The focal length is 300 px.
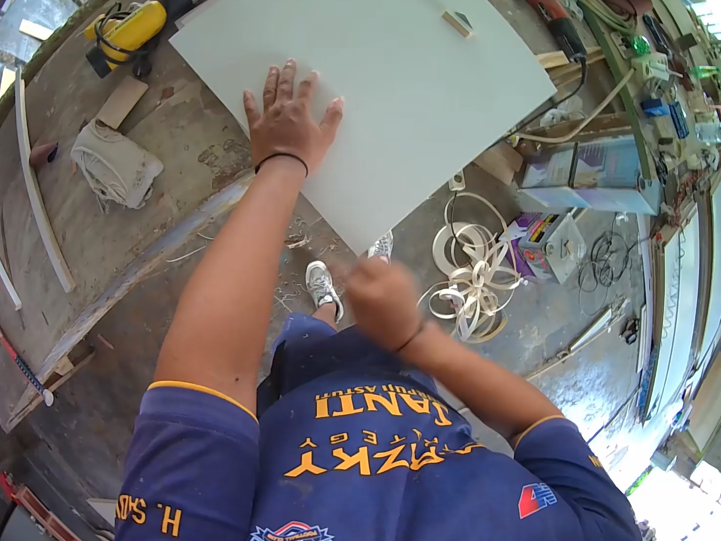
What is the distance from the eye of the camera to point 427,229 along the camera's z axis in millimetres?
1336

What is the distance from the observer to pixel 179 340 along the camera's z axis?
0.159m

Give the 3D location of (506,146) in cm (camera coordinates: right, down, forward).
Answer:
(72.3, -62.4, 129.5)

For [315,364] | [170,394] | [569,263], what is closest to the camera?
[170,394]

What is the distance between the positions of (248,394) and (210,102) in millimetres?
419

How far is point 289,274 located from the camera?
1247mm

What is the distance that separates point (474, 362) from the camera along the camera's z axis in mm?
332

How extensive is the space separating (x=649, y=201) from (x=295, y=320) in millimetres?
1268

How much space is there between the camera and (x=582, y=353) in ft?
5.465

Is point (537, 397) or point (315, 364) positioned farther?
point (315, 364)

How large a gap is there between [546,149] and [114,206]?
5.502 feet

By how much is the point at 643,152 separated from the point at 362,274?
2.712 feet

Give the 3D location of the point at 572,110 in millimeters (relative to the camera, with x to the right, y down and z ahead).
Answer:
(1217, -946, 1243)

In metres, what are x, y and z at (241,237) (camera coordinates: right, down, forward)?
(-0.096, -0.027, 0.230)

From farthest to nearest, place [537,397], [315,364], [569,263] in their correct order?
[569,263], [315,364], [537,397]

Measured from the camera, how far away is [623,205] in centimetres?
82.5

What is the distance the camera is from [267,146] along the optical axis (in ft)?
1.032

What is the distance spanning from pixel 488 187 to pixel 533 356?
1.052 m

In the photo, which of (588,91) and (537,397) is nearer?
(537,397)

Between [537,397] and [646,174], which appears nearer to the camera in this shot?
[537,397]

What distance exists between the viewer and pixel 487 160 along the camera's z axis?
130.7 centimetres

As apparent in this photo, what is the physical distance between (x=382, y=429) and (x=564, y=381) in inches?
84.02

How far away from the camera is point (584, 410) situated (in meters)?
1.851
